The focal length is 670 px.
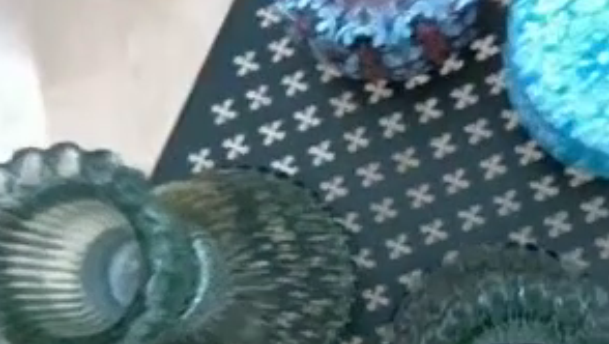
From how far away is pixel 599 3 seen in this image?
0.499ft

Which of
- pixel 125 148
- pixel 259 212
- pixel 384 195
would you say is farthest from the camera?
pixel 125 148

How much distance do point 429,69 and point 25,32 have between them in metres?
0.28

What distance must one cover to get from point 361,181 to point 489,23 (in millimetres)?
60

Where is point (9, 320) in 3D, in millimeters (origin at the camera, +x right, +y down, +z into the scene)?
(-46, 24, 116)

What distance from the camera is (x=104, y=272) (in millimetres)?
118

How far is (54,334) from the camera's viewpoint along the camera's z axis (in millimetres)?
115

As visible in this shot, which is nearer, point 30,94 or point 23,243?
point 23,243

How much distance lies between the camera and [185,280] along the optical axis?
0.12m

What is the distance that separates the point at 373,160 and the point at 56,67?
0.24m

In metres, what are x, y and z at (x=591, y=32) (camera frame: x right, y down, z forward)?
(0.067, -0.033, 0.151)

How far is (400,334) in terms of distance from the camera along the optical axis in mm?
179

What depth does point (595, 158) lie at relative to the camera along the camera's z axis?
0.504ft

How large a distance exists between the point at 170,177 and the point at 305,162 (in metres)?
0.04

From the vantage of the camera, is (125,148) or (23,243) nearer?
(23,243)

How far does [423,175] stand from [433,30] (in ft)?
0.15

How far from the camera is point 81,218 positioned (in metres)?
0.12

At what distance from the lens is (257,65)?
8.36 inches

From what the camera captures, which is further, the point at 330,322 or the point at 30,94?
the point at 30,94

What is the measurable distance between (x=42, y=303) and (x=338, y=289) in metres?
0.08

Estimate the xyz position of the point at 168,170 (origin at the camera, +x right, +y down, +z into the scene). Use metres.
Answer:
(-0.038, 0.000, 0.212)

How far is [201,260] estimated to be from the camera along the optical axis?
13.6 centimetres

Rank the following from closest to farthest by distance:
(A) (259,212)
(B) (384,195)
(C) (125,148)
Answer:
(A) (259,212)
(B) (384,195)
(C) (125,148)
